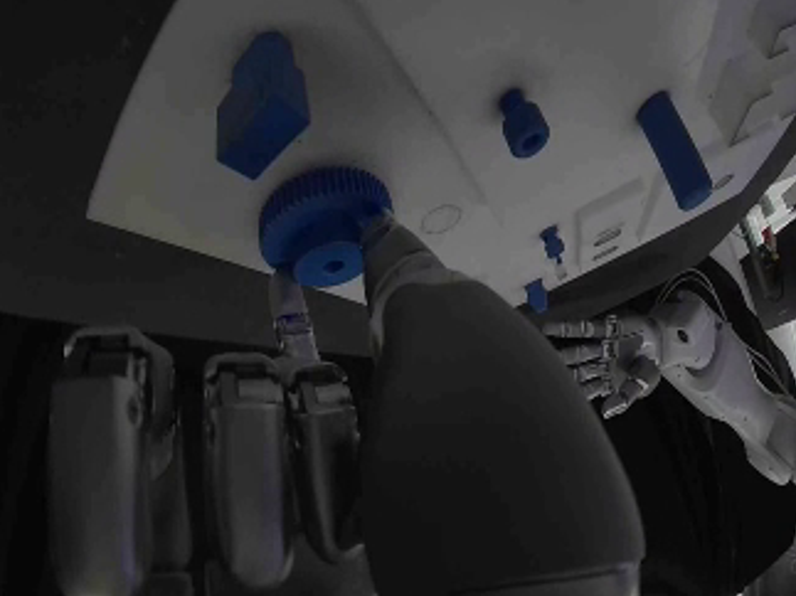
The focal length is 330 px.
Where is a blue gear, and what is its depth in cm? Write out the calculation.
Location: (314, 225)
Edges: (294, 277), (346, 168)
Size in the image = √((346 - 294)² + (277 - 168)²) = 121 px
True size ≈ 4.6 cm
Distance from the camera = focal length · true size / size in the image = 330 · 4.6 / 121 = 12.5 cm
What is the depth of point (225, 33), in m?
0.07
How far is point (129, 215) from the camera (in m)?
0.11
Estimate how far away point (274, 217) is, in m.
0.12
